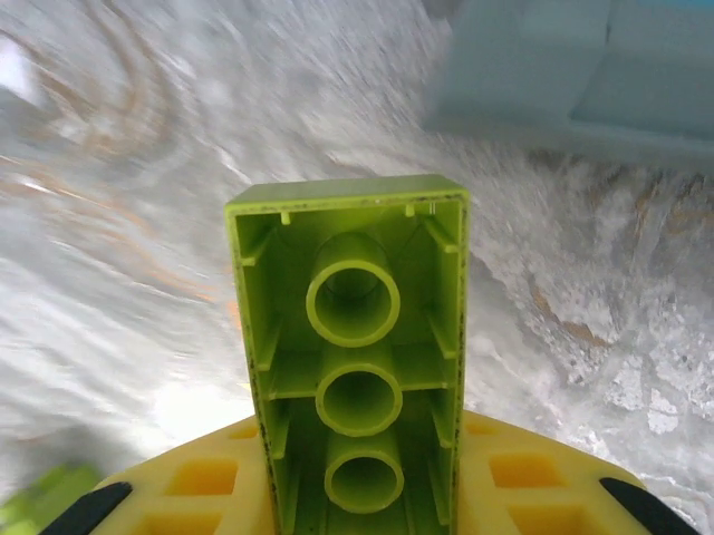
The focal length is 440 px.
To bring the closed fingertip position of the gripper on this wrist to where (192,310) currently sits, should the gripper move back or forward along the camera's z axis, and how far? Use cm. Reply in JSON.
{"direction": "forward", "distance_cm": 5.7}

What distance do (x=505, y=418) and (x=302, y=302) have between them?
0.373 feet

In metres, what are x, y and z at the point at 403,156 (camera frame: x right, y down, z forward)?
(0.015, -0.038, 0.147)

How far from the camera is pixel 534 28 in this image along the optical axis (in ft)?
0.302

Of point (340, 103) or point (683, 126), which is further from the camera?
point (340, 103)

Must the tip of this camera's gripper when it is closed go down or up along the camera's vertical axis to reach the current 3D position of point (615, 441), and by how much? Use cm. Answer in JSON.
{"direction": "down", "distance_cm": 2.8}

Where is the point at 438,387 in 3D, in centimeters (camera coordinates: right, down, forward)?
(1.2, 1.8, 6.7)

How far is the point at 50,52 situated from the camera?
14.1 cm

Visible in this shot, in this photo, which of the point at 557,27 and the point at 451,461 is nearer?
the point at 451,461

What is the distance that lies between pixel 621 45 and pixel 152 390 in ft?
0.554

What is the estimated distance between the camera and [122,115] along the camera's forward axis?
0.469ft

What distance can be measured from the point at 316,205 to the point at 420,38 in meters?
0.114

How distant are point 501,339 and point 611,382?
0.145 ft

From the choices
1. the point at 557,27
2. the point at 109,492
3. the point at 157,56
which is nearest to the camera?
the point at 109,492

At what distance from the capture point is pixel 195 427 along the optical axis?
0.505 feet

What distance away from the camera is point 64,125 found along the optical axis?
0.143 meters

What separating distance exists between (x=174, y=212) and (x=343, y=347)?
0.103m

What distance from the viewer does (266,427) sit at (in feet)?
0.214

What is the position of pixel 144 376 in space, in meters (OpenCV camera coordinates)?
(-0.075, 0.038, 0.152)

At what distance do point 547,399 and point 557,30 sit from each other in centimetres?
12.0

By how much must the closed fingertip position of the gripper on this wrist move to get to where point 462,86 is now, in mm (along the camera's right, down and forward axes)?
(25, -81, 16)

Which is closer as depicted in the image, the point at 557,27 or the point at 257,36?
the point at 557,27

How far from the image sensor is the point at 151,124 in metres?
0.144

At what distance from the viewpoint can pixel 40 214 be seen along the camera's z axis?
146 mm

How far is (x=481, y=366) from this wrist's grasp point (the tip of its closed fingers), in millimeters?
74

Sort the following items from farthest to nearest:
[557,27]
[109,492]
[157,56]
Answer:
[157,56] → [557,27] → [109,492]

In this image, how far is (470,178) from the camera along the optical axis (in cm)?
14.8
